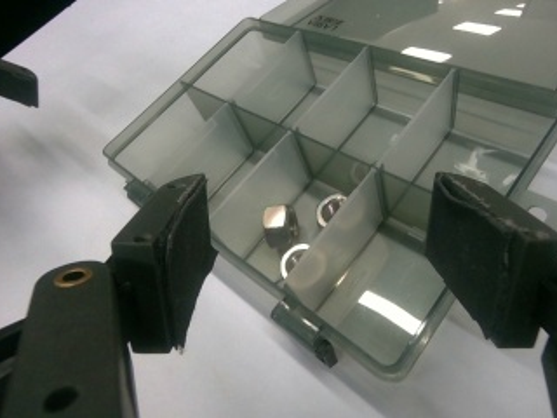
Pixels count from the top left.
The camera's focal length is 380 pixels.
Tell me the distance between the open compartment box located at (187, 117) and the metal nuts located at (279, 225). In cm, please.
11.3
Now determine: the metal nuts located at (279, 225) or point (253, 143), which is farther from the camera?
point (253, 143)
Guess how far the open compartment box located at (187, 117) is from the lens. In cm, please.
25.1
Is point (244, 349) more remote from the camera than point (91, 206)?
nope
